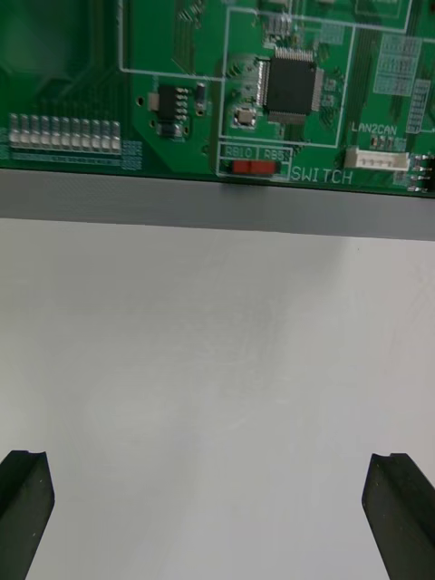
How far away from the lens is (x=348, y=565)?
316 mm

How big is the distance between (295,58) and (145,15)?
0.030 m

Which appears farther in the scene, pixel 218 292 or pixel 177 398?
pixel 177 398

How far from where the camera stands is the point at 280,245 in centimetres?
23.0

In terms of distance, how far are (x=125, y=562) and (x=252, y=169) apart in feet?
1.115

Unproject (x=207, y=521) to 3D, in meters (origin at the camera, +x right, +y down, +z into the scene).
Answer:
(-0.004, 0.186, 0.284)

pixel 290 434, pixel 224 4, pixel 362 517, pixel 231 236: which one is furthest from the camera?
pixel 362 517

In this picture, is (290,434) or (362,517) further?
(362,517)

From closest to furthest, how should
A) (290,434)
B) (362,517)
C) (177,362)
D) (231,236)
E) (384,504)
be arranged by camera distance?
(384,504) < (231,236) < (177,362) < (290,434) < (362,517)

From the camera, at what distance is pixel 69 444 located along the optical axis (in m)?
0.256

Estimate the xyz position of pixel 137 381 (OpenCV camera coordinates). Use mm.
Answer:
(-52, 63, 247)

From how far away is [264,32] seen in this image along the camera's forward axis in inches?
2.71

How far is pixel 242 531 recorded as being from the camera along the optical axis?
0.956 feet

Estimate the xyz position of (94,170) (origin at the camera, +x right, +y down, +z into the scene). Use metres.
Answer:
(-0.025, -0.025, 0.074)

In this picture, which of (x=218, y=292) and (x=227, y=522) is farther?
(x=227, y=522)

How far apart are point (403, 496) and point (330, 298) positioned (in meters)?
0.172

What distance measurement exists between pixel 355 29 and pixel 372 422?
10.72 inches

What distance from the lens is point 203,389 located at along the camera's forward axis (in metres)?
0.255

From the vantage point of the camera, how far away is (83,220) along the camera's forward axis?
0.078 m

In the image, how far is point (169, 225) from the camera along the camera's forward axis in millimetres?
79

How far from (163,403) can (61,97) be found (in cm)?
22.1

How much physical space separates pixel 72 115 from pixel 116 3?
2.2cm

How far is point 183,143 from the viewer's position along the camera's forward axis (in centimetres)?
7.4
